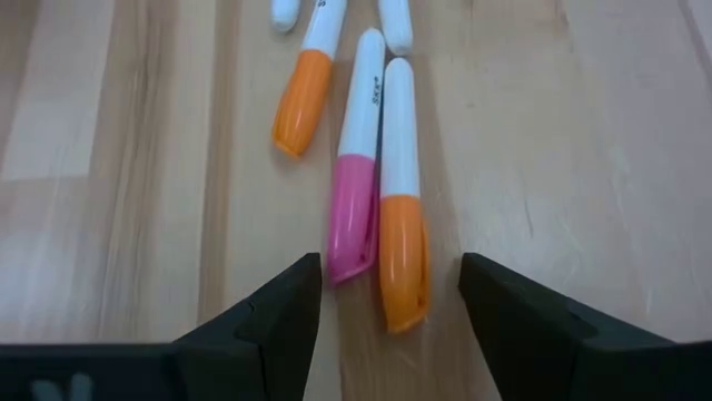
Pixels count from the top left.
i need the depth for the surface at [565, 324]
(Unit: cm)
6.3cm
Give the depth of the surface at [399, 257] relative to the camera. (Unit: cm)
10.0cm
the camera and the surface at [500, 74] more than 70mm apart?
yes
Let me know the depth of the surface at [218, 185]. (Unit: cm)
12.1cm
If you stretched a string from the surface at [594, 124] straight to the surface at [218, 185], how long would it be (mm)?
127mm
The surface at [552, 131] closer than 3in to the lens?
no
